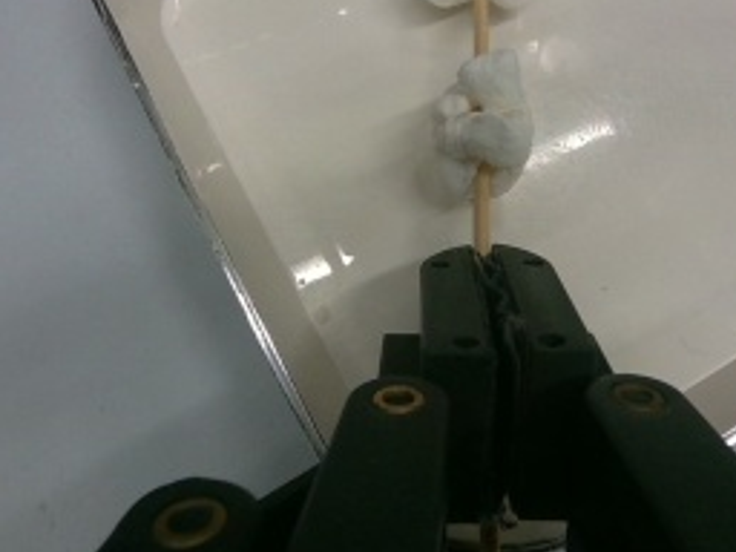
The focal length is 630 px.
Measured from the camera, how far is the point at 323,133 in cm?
13.0

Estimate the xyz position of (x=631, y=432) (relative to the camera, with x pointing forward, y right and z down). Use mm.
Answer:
(63, 28, 16)

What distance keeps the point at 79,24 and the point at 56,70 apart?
13mm

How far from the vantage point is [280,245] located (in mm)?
121

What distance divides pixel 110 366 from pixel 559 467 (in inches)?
3.21

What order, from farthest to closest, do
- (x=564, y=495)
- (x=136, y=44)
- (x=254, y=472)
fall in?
(x=136, y=44) → (x=254, y=472) → (x=564, y=495)

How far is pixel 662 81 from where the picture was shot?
131 mm

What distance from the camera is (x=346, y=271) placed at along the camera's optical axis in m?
0.119

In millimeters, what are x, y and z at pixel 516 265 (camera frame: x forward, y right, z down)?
(90, 22, -1)

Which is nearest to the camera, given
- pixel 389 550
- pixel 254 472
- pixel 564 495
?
pixel 389 550

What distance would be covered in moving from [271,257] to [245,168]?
0.021 meters

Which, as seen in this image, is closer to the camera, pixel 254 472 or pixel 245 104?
pixel 254 472

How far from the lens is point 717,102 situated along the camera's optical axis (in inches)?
5.08

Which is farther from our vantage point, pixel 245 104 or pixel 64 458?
pixel 245 104

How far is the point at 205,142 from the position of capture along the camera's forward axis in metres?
0.128

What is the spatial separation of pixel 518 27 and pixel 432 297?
0.082 meters

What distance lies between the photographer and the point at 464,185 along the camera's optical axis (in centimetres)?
10.7

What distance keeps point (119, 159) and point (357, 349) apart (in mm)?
64

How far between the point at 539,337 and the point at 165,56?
10.2cm

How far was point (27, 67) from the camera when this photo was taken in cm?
14.0

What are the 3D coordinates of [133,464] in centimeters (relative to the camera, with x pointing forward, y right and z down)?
(11.1, -4.0, 3.2)

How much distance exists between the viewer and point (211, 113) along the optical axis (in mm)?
132

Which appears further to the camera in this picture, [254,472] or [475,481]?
[254,472]
